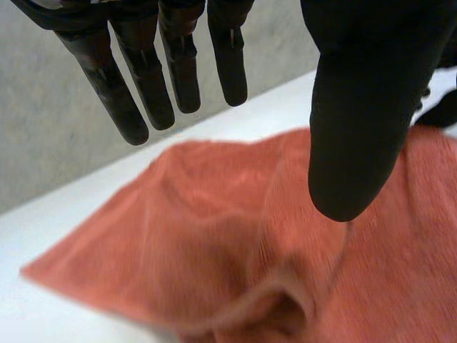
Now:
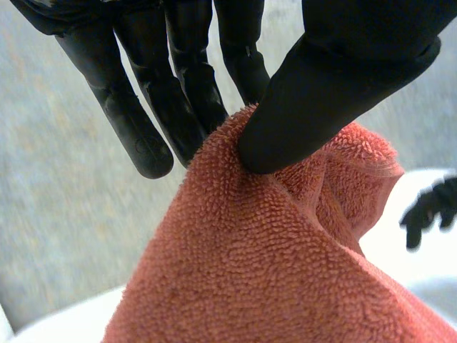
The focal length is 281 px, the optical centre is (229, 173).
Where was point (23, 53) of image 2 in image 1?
out of view
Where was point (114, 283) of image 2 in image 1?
[42, 188]
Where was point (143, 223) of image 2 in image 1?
[64, 120]
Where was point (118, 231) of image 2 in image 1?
[34, 131]
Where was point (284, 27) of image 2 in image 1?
out of view
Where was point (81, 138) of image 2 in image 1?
out of view
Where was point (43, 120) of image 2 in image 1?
out of view
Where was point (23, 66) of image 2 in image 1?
out of view
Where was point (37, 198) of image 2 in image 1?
out of view
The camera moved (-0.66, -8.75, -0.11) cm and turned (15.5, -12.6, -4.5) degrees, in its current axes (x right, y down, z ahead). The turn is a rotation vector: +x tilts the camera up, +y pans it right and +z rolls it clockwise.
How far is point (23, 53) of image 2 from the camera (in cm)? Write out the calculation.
Match in image 1: out of view, so can't triangulate
Depth ≈ 63.3 cm
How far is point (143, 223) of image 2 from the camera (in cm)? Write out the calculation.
Match in image 1: (64, 120)
Lens distortion: small
Without the rotation = (64, 120) rotated by (-15.5, 12.6, 4.5) degrees = (142, 189)
Parallax in y = 189 − 223 = -34 px
Pixels from centre = 189 − 173 = 16 px
Depth = (focal length × move down − pixels from centre × move ahead) / parallax = (281 × (-8.75) − 16 × (-0.11)) / (-34) = (-2458.75 − (-1.76)) / (-34) = -2456.99 / (-34) = 72.3 cm
